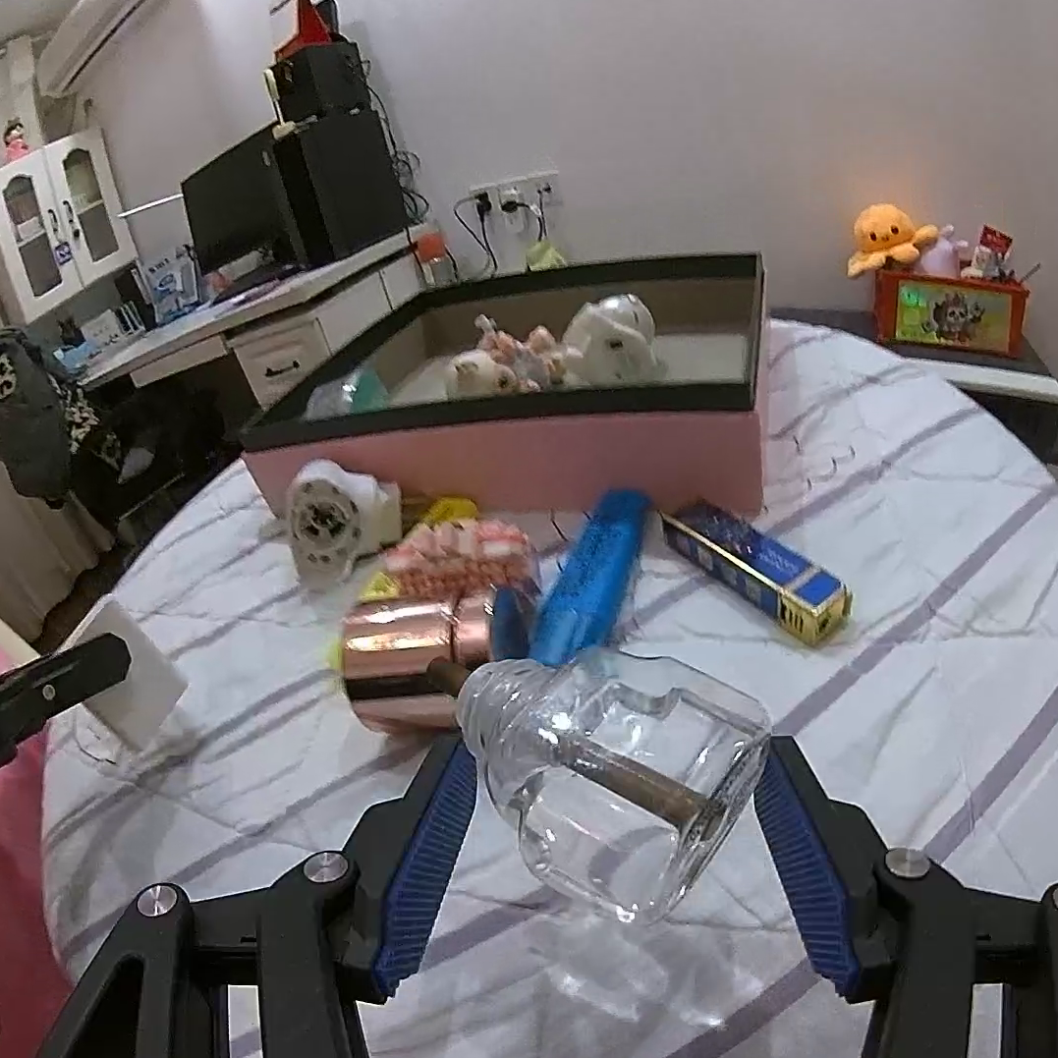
| object width the blue carton | 0.9 in |
| the blue highlighter vs the bedside shelf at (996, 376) farther | the bedside shelf |
| the blue carton depth estimate | 7.9 in |
| distance between the bedside shelf and the blue highlighter at (594, 584) | 43.3 in |
